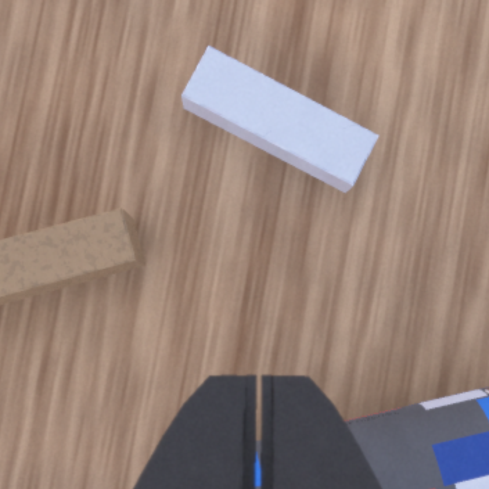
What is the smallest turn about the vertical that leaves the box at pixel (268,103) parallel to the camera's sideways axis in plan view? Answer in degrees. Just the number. 27
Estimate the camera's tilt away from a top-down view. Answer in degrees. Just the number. 5
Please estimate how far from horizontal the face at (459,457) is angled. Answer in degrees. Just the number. 22
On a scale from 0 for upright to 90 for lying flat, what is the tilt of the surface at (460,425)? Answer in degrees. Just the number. 44
